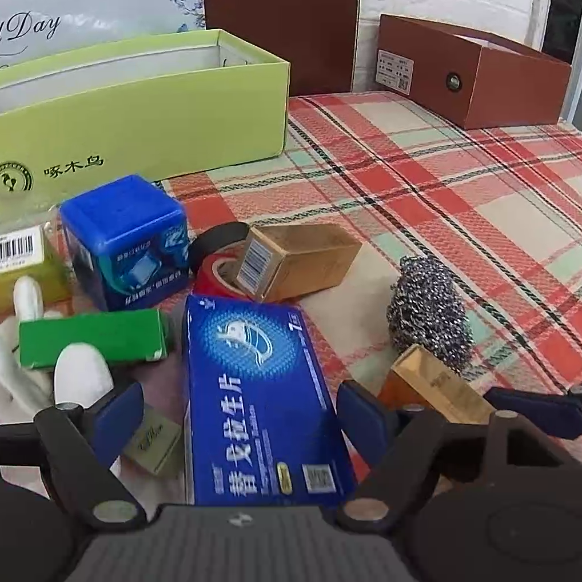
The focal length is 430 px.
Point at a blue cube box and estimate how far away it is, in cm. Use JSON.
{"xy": [126, 240], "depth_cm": 19.8}
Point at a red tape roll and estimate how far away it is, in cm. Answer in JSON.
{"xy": [214, 280], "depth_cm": 21.2}
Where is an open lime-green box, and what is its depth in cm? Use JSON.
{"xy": [114, 126], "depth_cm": 28.5}
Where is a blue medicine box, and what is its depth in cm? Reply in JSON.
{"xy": [263, 401], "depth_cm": 14.1}
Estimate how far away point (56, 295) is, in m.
0.226
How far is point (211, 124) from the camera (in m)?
0.316
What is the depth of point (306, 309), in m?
0.239
